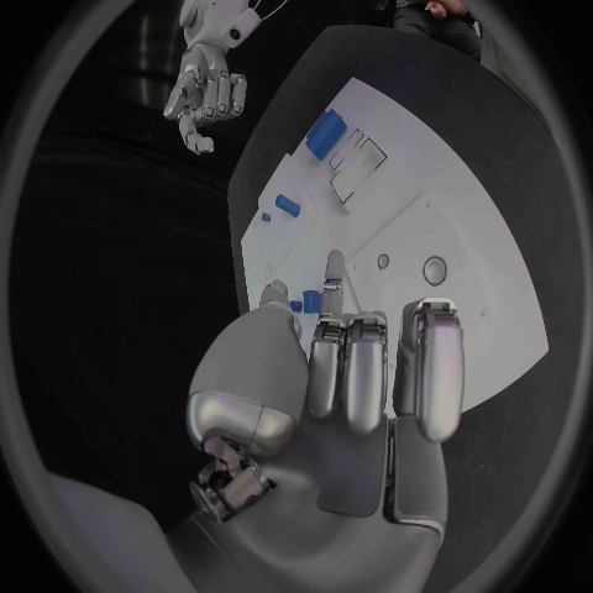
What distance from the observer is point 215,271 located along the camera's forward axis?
727 mm

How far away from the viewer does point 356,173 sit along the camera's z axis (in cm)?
18.2

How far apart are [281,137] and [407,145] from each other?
11.99 inches

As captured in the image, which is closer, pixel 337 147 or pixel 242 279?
pixel 337 147

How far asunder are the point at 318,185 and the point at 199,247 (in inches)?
26.25

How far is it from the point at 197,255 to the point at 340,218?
0.701 metres

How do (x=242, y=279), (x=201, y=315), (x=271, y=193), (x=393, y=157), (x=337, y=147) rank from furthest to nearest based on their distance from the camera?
(x=201, y=315) > (x=242, y=279) > (x=271, y=193) > (x=337, y=147) > (x=393, y=157)

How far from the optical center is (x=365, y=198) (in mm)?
179

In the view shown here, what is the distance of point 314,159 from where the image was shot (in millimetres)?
244

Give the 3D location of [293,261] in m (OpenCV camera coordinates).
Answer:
(-0.009, -0.046, 0.269)

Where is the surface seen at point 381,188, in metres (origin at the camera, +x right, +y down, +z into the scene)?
(0.093, -0.099, 0.165)

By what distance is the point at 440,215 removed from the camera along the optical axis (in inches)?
4.64

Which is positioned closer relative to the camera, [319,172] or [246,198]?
[319,172]

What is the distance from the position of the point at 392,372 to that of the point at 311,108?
1.284ft

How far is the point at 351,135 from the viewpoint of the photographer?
0.596 feet

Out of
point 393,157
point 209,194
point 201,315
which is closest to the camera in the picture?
point 393,157

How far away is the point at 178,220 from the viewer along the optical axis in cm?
65.0

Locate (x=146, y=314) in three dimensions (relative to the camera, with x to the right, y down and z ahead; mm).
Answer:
(-559, 50, 469)

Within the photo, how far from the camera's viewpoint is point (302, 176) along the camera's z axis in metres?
0.263

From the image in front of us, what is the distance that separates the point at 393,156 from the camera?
15.1 cm

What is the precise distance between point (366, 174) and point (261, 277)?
0.244m

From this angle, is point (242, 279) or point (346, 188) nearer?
point (346, 188)

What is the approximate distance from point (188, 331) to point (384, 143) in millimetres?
733
